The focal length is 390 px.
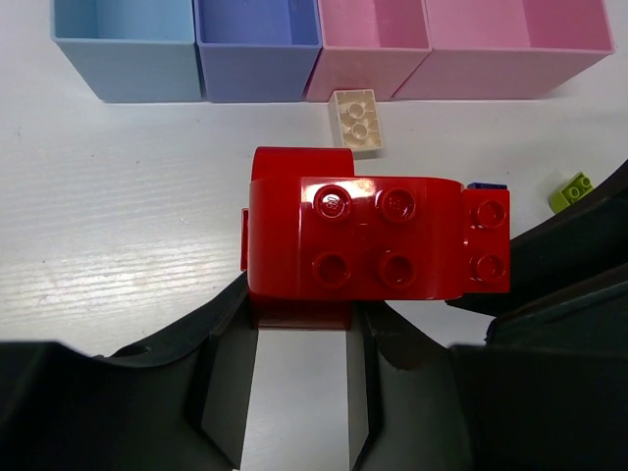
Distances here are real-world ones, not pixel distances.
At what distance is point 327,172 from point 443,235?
0.042 metres

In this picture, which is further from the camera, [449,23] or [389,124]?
[449,23]

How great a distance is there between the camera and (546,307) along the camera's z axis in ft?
0.322

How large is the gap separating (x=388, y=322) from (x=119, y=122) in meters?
0.260

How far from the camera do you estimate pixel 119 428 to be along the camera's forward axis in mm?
51

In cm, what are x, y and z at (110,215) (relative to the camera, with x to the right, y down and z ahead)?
(-14.1, -1.6, 26.4)

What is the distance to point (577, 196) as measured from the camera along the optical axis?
1.054ft

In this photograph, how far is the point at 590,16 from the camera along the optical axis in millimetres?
295

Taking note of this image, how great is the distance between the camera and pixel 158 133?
278 millimetres

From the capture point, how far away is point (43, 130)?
26.2 cm

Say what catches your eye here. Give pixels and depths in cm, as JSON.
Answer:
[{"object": "yellow-green brick", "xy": [570, 190], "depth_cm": 32.1}, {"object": "tabletop", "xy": [118, 225], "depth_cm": 26.5}, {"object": "tan brick", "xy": [357, 119], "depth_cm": 29.0}]

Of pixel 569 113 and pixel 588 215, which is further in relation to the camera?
pixel 569 113

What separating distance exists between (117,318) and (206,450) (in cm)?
20.9

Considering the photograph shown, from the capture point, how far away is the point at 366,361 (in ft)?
0.249

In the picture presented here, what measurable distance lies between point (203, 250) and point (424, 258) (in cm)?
20.7

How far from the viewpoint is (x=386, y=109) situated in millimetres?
318

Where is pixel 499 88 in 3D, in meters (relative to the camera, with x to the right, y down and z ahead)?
(0.157, -0.127, 0.322)

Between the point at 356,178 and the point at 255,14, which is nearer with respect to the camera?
the point at 356,178
